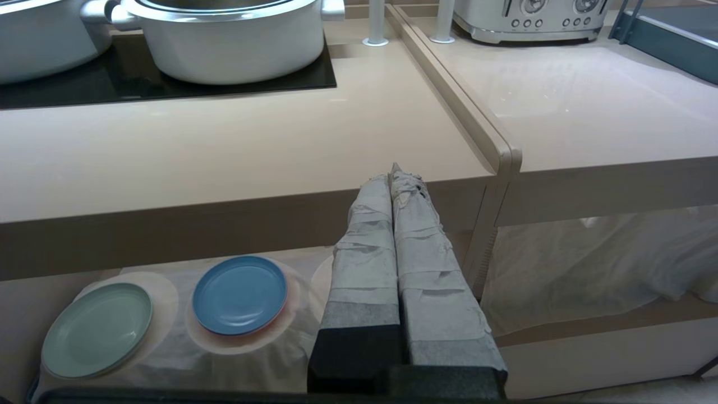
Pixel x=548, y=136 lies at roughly 490 mm from the camera.
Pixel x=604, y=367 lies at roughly 944 mm from the camera.
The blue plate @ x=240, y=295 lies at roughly 776 mm from the camera.
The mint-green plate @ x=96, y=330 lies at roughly 719 mm from the camera.
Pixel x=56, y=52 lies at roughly 615 mm from the camera.
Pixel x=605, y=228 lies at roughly 708 mm from the camera.
